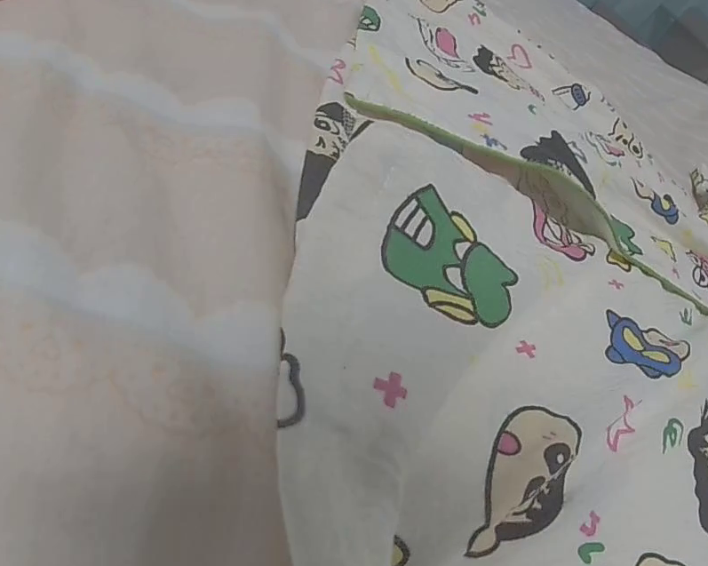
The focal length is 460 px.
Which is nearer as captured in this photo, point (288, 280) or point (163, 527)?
point (163, 527)

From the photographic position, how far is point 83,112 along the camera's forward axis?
125mm

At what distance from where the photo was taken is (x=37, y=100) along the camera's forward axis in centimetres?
11.9

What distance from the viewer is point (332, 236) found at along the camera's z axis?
5.06 inches

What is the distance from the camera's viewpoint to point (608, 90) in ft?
1.664

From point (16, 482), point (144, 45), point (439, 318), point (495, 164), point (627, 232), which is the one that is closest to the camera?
point (16, 482)

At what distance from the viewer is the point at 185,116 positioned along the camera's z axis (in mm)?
141

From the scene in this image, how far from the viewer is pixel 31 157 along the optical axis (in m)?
0.107

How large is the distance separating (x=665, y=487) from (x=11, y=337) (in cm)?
21.5

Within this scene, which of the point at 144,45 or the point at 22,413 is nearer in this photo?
the point at 22,413

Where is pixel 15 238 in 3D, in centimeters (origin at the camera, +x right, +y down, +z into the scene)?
(-7.8, -1.3, 9.2)

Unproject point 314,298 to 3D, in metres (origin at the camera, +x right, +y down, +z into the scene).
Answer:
(-0.010, 0.004, 0.114)

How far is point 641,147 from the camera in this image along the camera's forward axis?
372mm

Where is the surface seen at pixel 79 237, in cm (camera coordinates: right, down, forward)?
(-6.5, -1.3, 10.0)

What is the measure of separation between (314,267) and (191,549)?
0.073m

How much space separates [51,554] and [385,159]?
0.486ft

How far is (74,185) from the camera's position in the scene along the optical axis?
0.355 feet

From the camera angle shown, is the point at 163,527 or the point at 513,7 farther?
the point at 513,7

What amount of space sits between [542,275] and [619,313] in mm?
53

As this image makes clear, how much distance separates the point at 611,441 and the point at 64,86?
21.6 centimetres

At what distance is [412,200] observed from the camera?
0.154 m

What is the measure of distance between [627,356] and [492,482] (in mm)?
103

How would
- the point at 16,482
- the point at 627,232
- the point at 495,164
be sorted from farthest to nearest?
the point at 627,232 → the point at 495,164 → the point at 16,482
